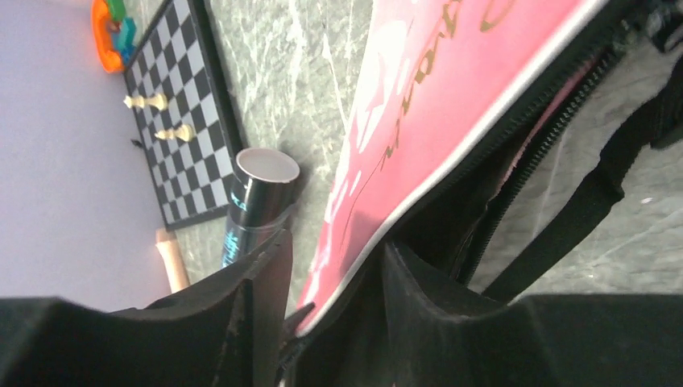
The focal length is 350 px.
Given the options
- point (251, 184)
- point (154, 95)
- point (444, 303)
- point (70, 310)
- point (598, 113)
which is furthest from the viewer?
point (154, 95)

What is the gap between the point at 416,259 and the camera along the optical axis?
105 millimetres

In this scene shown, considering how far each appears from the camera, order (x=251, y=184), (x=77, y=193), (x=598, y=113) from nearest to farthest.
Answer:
(x=598, y=113)
(x=251, y=184)
(x=77, y=193)

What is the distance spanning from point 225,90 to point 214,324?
441 millimetres

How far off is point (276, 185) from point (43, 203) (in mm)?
507

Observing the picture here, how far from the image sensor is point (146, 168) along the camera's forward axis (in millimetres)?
710

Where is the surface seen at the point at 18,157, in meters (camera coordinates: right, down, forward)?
(-0.547, -0.057, 0.573)

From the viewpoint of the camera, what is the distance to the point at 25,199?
0.572 m

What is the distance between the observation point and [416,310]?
7.4cm

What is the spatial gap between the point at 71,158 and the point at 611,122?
0.776m

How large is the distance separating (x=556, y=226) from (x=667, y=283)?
61 mm

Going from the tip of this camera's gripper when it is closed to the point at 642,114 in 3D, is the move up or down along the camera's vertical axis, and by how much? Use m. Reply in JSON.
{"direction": "up", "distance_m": 0.061}

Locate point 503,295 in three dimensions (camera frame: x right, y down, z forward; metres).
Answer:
(0.115, 0.077, 0.257)

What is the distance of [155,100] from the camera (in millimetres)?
540

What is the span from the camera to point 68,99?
0.631 metres

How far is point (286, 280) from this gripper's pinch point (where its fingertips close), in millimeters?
27

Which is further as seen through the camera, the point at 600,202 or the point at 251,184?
the point at 251,184

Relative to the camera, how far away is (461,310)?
0.065 m

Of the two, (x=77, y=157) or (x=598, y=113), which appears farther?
(x=77, y=157)

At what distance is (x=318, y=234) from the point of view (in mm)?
390

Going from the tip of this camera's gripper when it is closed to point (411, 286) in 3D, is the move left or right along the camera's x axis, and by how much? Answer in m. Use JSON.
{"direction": "right", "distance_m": 0.021}

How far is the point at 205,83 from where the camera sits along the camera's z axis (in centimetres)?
45.4

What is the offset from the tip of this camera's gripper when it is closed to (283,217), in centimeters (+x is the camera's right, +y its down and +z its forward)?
(-6.6, 1.0, 24.5)

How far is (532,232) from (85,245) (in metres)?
0.714

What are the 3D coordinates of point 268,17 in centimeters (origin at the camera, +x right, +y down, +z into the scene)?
(-8.6, -19.0, 37.9)

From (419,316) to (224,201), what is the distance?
453 millimetres

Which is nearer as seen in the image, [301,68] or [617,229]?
[617,229]
